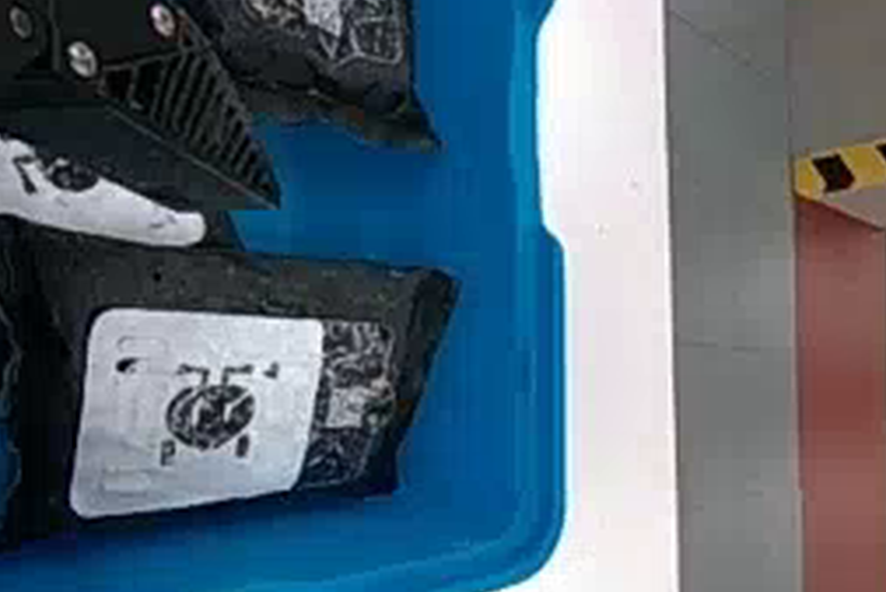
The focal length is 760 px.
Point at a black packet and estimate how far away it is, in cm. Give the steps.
Pixel: (215, 376)
Opposite edges: (10, 385), (427, 380)
Size in pixels = √((427 - 10)² + (385 - 380)²) = 417 px
Real size ≈ 12.3 cm
Distance from the camera = focal length · real size / size in pixels = 760 · 12.3 / 417 = 22.4 cm
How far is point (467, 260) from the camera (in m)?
0.274
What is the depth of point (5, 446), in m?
0.197
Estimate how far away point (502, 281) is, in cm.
26.9
